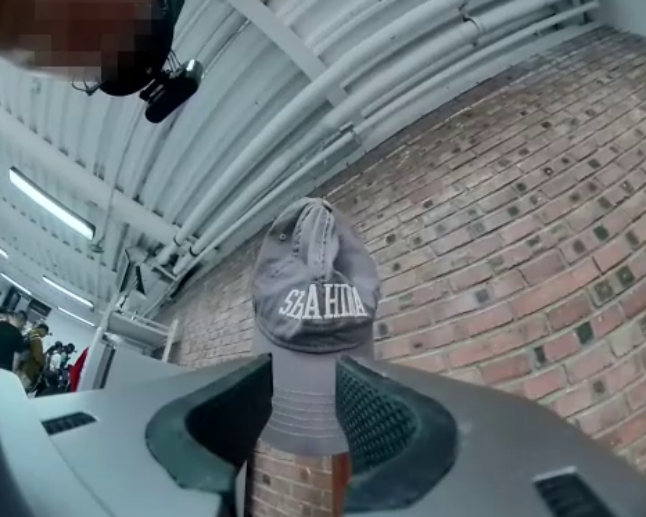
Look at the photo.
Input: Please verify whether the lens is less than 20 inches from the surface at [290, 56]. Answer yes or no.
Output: no
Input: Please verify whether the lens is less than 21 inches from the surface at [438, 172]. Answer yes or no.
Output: no
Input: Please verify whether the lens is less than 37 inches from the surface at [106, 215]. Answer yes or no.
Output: no
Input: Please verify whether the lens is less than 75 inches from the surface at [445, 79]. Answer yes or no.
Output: yes
